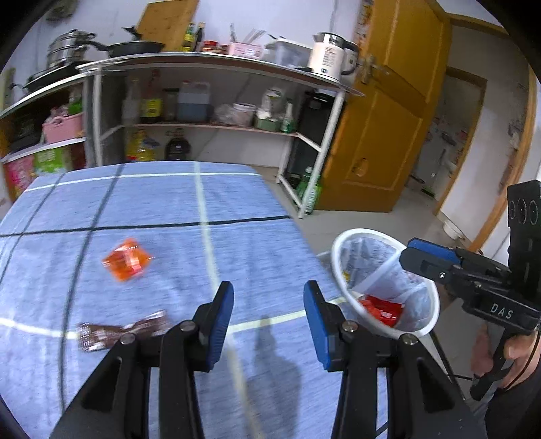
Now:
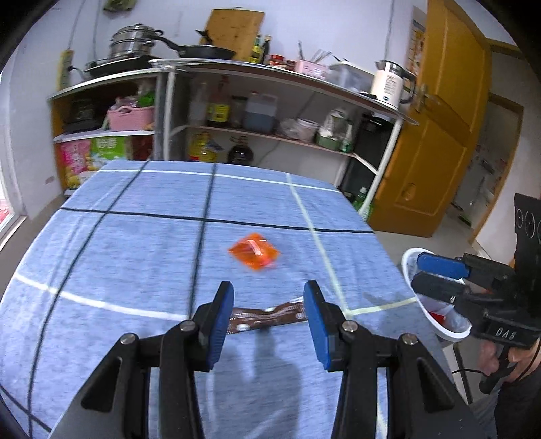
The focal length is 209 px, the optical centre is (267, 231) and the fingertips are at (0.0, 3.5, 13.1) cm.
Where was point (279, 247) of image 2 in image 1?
[156, 251]
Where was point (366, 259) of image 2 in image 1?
[270, 253]
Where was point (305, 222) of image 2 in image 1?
[198, 215]
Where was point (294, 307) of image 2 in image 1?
[151, 324]
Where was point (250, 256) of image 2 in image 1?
[120, 266]
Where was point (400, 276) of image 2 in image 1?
[321, 271]
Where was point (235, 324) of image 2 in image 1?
[93, 341]
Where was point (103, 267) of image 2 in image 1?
[14, 289]
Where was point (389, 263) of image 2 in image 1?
[307, 255]
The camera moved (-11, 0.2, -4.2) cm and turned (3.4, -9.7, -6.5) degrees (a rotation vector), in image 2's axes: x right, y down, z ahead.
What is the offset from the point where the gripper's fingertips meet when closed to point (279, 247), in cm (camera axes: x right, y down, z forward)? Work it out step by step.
Match in image 1: (156, 251)
Lens distortion: too large to triangulate
Depth ≈ 27.9 cm
Right of the camera = (x - centre x) · depth / focal length = (279 - 267) · 27.9 / 209 = 1.6 cm
Down from the camera = (y - centre y) · depth / focal length = (247 - 231) · 27.9 / 209 = 2.1 cm
Offset = (right, down, depth) - fingertips = (1.6, 2.1, 27.9) - (0.0, 3.5, 13.1) = (1.6, -1.4, 14.8) cm
If I closed now, would that point be between the fingertips? no
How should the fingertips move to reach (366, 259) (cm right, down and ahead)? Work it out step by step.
Match in image 1: (270, 253)
Lens distortion: too large to triangulate
Depth ≈ 29.7 cm
Right of the camera ≈ 15.4 cm
Down from the camera ≈ 4.3 cm
Offset = (right, down, depth) - fingertips = (15.4, 4.3, 29.7) - (0.0, 3.5, 13.1) = (15.4, 0.8, 16.6) cm
If I closed now, would that point be between the fingertips? no
